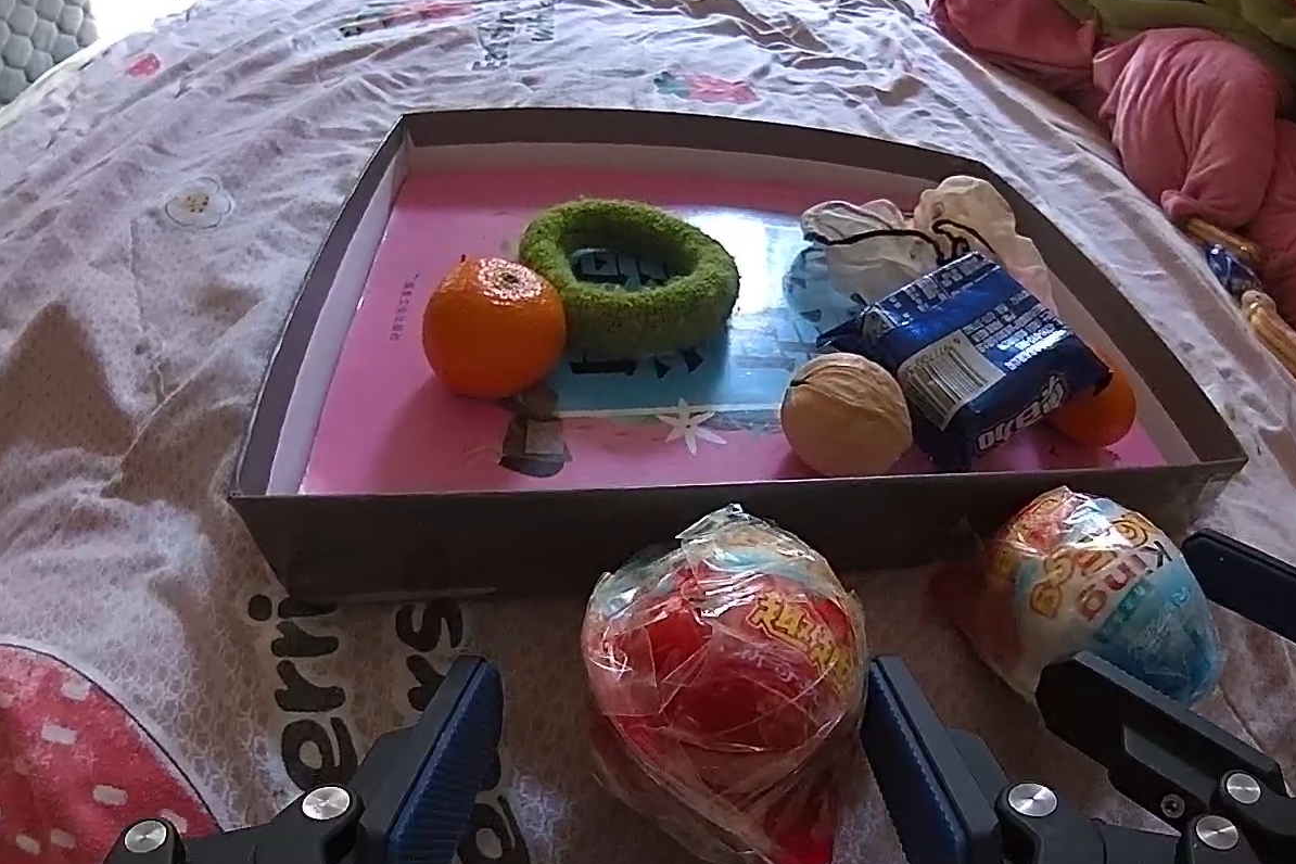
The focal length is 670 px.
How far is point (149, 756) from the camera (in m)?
0.096
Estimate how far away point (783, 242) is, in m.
0.261
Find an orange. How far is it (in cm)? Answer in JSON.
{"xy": [491, 319], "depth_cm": 16.2}
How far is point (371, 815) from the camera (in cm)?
7.0
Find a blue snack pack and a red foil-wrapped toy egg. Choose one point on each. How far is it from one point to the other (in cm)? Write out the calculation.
Blue snack pack: at (979, 358), depth ≈ 17.6 cm
Red foil-wrapped toy egg: at (726, 652), depth ≈ 9.3 cm
Gap across the image ≈ 10.0 cm
Depth gap = 17.6 − 9.3 = 8.3 cm
Total distance = √(gap across the image² + depth gap²) = √(10.0² + 8.3²) = 13.0 cm
